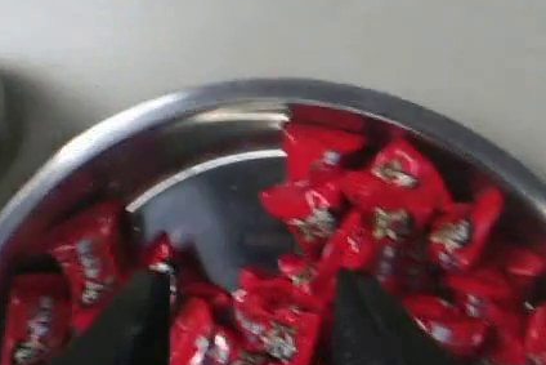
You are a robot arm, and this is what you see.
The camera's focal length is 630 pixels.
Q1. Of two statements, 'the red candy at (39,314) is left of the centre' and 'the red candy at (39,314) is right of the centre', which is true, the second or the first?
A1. the first

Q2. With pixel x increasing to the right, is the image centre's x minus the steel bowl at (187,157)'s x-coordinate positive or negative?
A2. positive

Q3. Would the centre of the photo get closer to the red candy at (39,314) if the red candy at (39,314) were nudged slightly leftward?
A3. no

